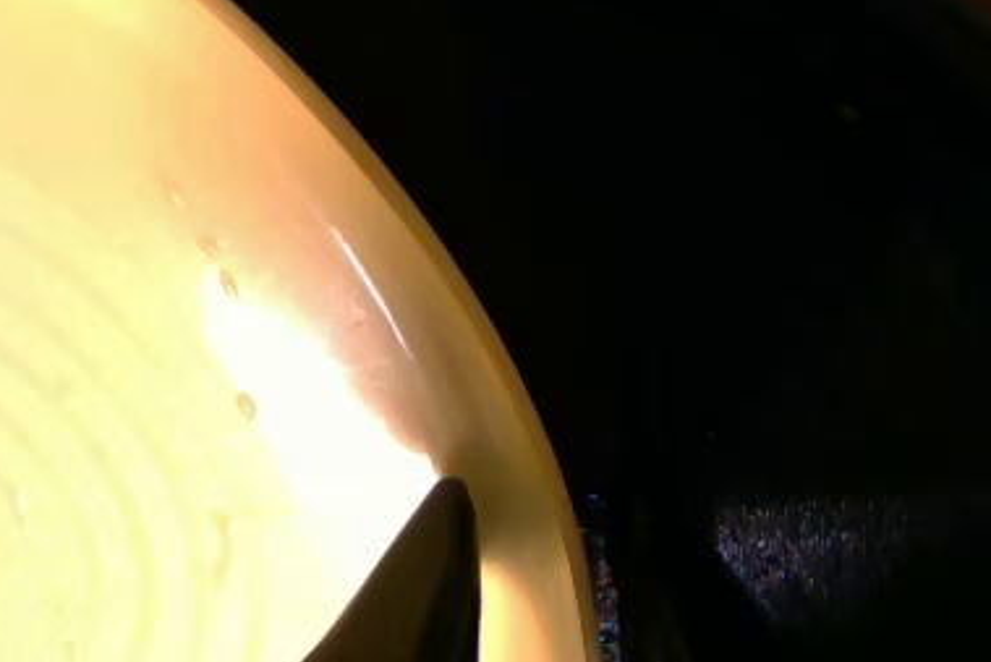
### Give the fingertip-relative position of the yellow plate at [35, 286], gripper frame. [metres]
0.057 left, then 0.024 up, then 0.015 forward

